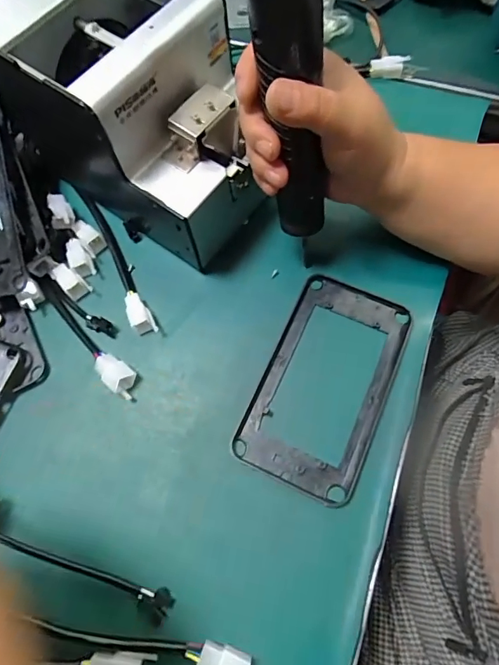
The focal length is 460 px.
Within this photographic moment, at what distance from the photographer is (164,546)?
313 millimetres

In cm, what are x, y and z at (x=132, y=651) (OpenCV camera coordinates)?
(-6.9, 18.8, 28.6)

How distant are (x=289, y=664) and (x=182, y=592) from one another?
0.253 ft

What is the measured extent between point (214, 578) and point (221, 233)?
260 millimetres

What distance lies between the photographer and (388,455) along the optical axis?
328 mm

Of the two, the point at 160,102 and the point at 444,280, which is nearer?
the point at 160,102

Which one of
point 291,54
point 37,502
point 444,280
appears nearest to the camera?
point 291,54

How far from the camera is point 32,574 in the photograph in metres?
0.300

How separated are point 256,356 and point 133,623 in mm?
186

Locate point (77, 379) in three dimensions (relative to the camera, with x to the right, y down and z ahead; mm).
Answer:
(-131, 35, 355)

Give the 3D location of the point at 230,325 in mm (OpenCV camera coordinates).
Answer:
(-15, -7, 362)

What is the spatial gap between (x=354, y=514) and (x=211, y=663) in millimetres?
121

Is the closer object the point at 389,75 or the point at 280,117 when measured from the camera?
the point at 280,117

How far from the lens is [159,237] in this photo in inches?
15.34

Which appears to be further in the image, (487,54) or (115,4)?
(487,54)

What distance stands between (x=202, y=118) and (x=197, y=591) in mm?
310

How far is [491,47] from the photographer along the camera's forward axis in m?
0.437

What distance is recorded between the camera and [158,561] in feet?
1.016

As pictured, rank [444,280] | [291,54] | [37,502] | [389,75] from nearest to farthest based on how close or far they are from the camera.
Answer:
[291,54] < [37,502] < [444,280] < [389,75]

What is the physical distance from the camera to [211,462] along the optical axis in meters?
0.332

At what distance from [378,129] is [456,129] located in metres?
0.247

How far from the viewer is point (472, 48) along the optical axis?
44.1 centimetres

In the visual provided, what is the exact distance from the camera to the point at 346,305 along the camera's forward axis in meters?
0.361
